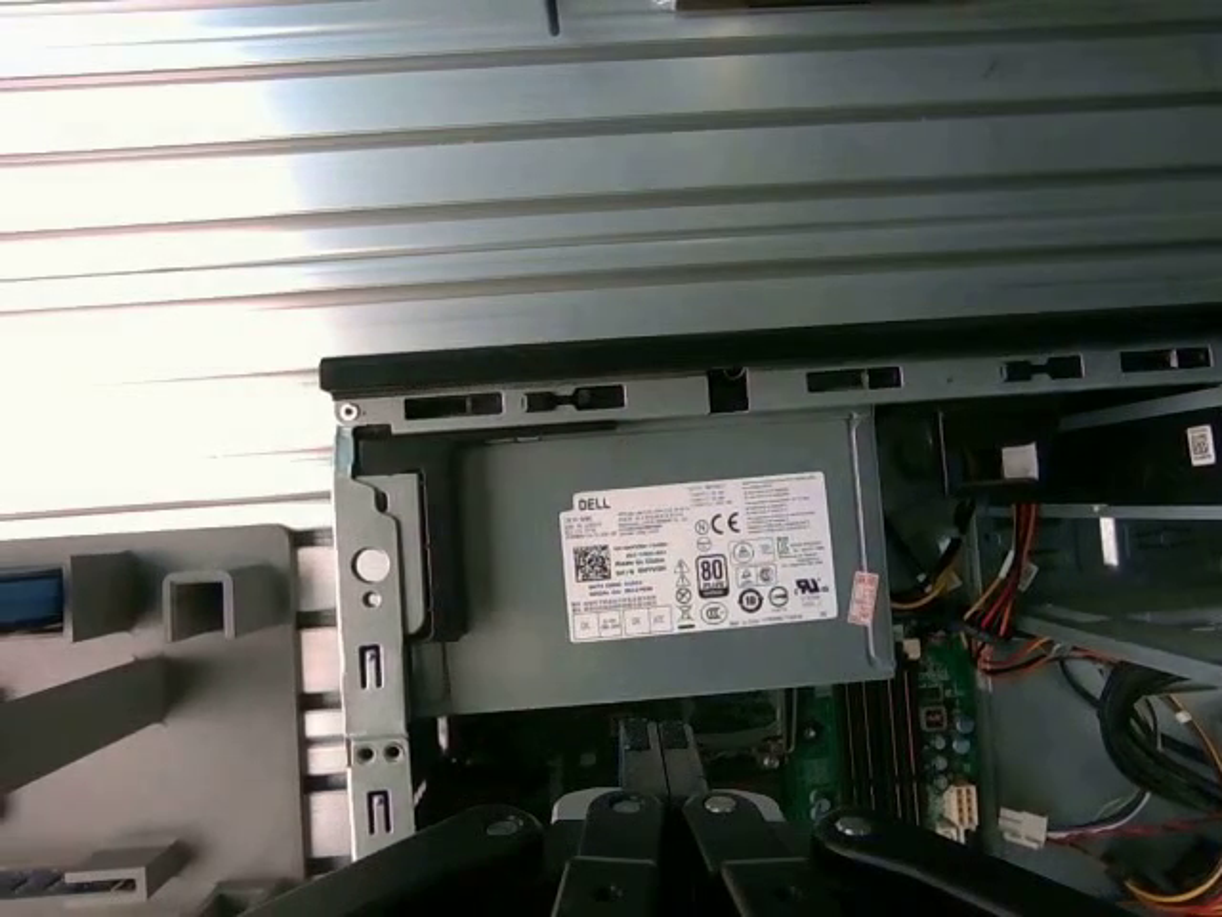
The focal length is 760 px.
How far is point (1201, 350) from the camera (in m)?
0.216
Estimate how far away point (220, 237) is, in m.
0.377
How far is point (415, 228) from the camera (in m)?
0.380
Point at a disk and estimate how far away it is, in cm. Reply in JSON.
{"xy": [25, 597], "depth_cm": 30.5}
